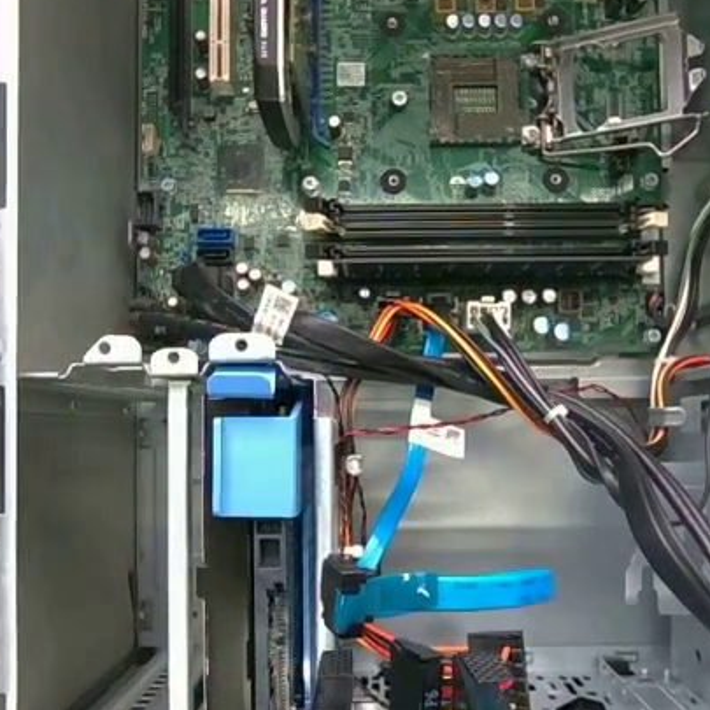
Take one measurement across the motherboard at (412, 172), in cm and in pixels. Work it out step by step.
Physical size ~ 24.3 cm
Opposite edges: (141, 172), (665, 172)
Size in the image = 665 - 141 = 524 px
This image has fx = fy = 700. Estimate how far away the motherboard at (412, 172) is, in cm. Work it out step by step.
Distance = focal length * physical size / size in the image = 700 * 24.3 / 524 = 32.5 cm
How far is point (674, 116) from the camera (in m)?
0.29
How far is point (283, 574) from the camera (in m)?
0.18
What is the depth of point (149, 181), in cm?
32.3
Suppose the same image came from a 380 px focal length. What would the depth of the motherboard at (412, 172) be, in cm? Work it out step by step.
Distance = focal length * physical size / size in the image = 380 * 24.3 / 524 = 17.6 cm
